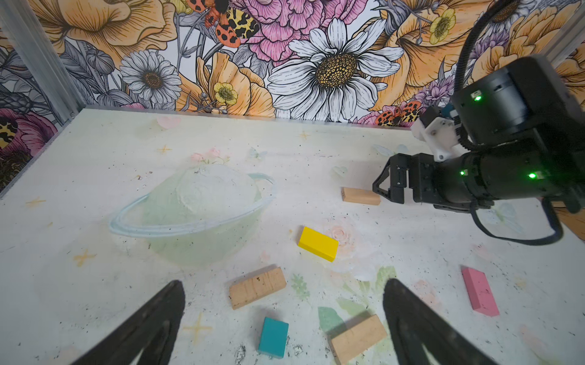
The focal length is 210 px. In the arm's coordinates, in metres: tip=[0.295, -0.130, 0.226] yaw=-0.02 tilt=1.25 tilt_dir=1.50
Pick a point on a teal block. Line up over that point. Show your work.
Teal block: pixel (275, 330)
Where the gripper would land: (257, 351)
Offset right in the picture ≈ 0.020 m
Offset up in the picture ≈ 0.018 m
Picture right, in the arm's axes = (cos(yaw), sin(yaw)) = (cos(-0.02), sin(-0.02)) = (1.000, -0.020)
Picture up, in the arm's axes = (-sin(yaw), cos(yaw)) = (0.020, 1.000)
Move = offset right · picture right + offset up · picture up = 0.020 · (1.000, -0.020) + 0.018 · (0.020, 1.000) = (0.020, 0.018) m
Goal = tip + move = (0.295, -0.130) + (0.020, 0.018) = (0.315, -0.112) m
Length of the move = √(0.020² + 0.018²) = 0.027 m
Lined up already (within 0.02 m)? 0.027 ≥ 0.02, so no
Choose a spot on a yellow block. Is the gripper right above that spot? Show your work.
Yellow block: pixel (315, 242)
Where the gripper would land: (257, 351)
Offset right in the picture ≈ 0.083 m
Offset up in the picture ≈ 0.132 m
Picture right, in the arm's axes = (cos(yaw), sin(yaw)) = (cos(-0.02), sin(-0.02)) = (1.000, -0.020)
Picture up, in the arm's axes = (-sin(yaw), cos(yaw)) = (0.020, 1.000)
Move = offset right · picture right + offset up · picture up = 0.083 · (1.000, -0.020) + 0.132 · (0.020, 1.000) = (0.086, 0.130) m
Goal = tip + move = (0.295, -0.130) + (0.086, 0.130) = (0.381, 0.000) m
Length of the move = √(0.086² + 0.130²) = 0.156 m
Lined up (within 0.02 m)? 0.156 ≥ 0.02, so no
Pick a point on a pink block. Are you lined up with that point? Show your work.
Pink block: pixel (482, 299)
Where the gripper would land: (257, 351)
Offset right in the picture ≈ 0.341 m
Offset up in the picture ≈ 0.063 m
Picture right, in the arm's axes = (cos(yaw), sin(yaw)) = (cos(-0.02), sin(-0.02)) = (1.000, -0.020)
Picture up, in the arm's axes = (-sin(yaw), cos(yaw)) = (0.020, 1.000)
Move = offset right · picture right + offset up · picture up = 0.341 · (1.000, -0.020) + 0.063 · (0.020, 1.000) = (0.342, 0.056) m
Goal = tip + move = (0.295, -0.130) + (0.342, 0.056) = (0.637, -0.074) m
Length of the move = √(0.342² + 0.056²) = 0.347 m
Lined up (within 0.02 m)? 0.347 ≥ 0.02, so no
